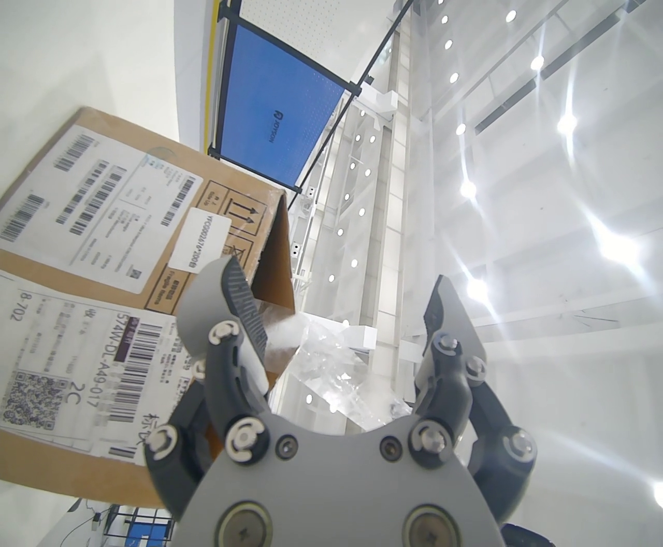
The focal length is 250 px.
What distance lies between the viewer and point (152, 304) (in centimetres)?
13.7

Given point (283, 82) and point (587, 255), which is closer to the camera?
point (283, 82)

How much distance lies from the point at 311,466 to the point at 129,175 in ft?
0.638

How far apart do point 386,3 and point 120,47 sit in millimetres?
2138

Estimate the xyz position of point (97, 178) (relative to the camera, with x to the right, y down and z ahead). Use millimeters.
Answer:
(-148, -58, 142)

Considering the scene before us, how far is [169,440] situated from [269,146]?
302.7 cm

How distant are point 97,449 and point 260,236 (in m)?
0.150

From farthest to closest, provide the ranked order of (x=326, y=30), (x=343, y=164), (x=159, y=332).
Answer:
(x=343, y=164) → (x=326, y=30) → (x=159, y=332)

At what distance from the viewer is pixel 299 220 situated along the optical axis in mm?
7057

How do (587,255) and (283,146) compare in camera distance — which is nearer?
(283,146)

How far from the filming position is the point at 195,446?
0.072 m

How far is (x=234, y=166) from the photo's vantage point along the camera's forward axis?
117.12 inches

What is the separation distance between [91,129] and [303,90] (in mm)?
2439

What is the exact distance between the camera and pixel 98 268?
5.08 inches

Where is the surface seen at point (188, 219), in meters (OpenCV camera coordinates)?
(-0.102, -0.036, 0.165)

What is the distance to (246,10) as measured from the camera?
1620mm

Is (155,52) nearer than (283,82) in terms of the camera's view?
Yes

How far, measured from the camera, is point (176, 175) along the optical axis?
0.557 feet

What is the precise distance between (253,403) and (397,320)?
19.582 ft

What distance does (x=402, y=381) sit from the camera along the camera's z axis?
5550 mm

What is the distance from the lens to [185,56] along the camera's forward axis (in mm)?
1491

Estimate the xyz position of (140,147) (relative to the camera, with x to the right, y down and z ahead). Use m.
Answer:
(-0.139, -0.087, 0.164)

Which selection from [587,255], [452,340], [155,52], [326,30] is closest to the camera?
[452,340]
